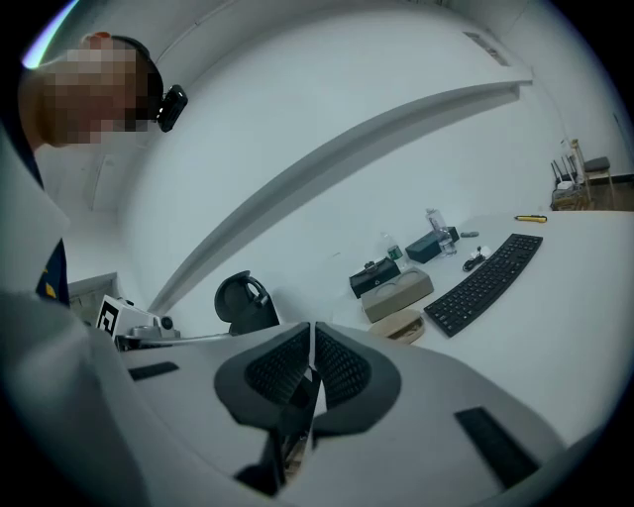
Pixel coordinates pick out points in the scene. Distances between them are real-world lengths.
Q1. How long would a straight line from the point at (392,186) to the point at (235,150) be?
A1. Somewhere around 0.903 m.

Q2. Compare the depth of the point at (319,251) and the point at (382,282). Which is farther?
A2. The more distant is the point at (319,251).

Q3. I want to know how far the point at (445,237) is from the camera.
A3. About 0.514 m.

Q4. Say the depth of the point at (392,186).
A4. The point at (392,186) sits about 0.737 m away.

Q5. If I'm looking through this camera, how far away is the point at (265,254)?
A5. Its depth is about 0.895 m.

